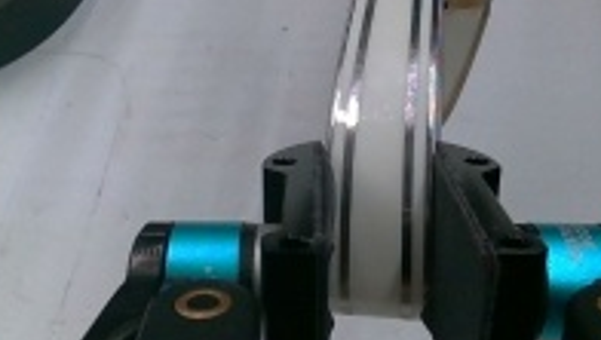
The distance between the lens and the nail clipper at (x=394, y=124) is 0.09 m.
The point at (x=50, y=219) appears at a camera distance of 0.27 m.
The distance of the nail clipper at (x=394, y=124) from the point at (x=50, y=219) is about 0.21 m.
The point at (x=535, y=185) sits 0.25 m from the camera.
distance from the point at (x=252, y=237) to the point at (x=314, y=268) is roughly 0.01 m
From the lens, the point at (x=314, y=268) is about 0.07 m away.
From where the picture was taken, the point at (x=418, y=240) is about 0.09 m away.
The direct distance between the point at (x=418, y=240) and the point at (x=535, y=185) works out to 0.18 m.
